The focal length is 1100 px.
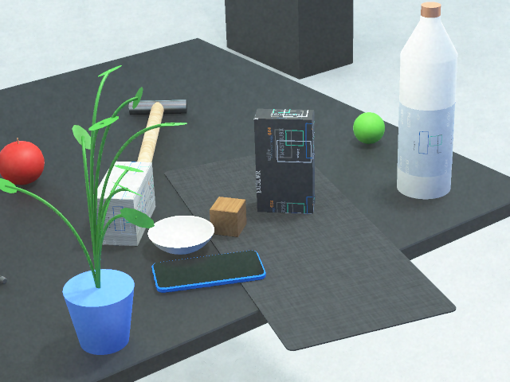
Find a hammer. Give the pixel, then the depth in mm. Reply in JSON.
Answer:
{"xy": [154, 118], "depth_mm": 2045}

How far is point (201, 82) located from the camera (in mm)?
2274

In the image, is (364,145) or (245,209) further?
(364,145)

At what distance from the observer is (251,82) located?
226.5 cm

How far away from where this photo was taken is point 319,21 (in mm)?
4160

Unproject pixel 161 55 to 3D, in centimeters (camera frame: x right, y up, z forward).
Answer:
(-20.7, 30.0, 243.0)

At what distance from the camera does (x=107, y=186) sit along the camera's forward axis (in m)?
1.672

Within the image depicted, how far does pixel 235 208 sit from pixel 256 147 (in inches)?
4.11

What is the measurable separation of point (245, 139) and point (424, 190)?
0.387 m

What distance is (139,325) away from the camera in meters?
1.478

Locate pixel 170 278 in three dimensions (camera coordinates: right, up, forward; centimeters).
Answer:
(-12.1, -12.5, 156.1)

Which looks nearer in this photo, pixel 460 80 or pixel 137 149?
pixel 137 149

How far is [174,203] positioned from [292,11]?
243.4 cm

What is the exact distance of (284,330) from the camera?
1.451 m

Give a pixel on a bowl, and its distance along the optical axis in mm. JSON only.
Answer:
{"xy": [181, 234], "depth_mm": 1687}

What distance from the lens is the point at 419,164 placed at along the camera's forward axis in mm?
1750

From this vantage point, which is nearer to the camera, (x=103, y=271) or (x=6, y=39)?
(x=103, y=271)

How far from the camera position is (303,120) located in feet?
5.472

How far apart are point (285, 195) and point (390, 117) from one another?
2.183 m
